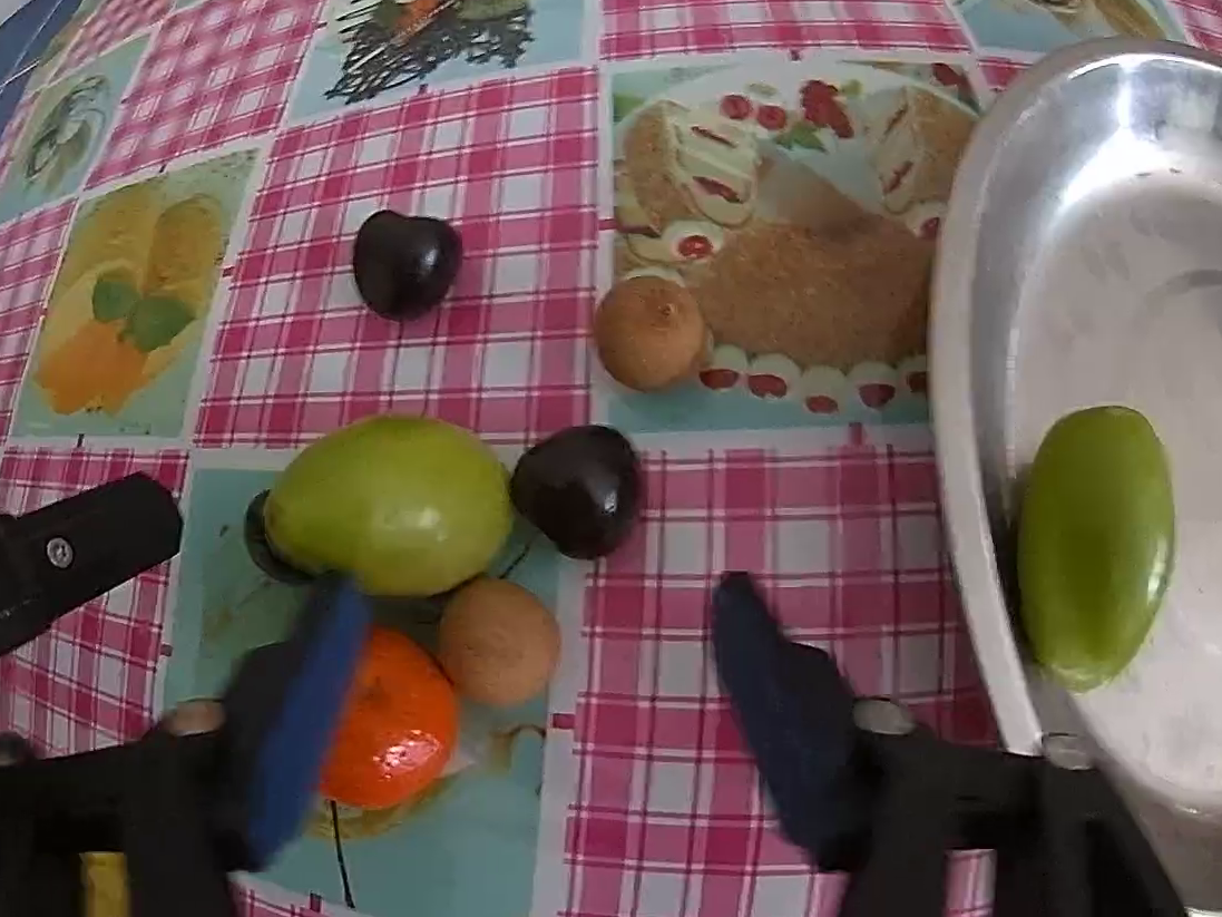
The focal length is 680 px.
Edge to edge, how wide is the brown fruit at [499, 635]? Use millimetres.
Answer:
24 mm
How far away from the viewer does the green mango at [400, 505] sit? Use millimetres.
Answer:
123 mm
